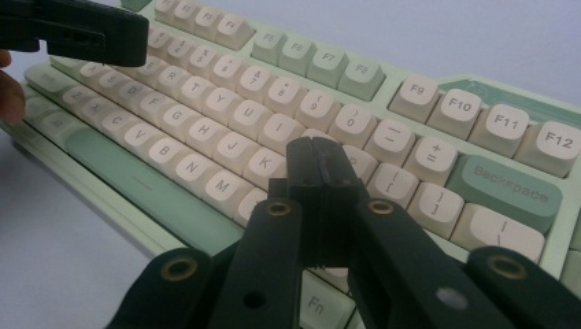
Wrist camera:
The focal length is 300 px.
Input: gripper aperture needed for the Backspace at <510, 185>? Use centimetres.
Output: 1.7 cm or so.
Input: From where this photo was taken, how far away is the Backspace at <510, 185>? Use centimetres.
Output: It's roughly 11.1 cm from the lens.
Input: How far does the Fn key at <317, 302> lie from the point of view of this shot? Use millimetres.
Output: It's about 104 mm away.
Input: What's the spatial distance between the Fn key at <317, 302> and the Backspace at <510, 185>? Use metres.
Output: Roughly 0.084 m.
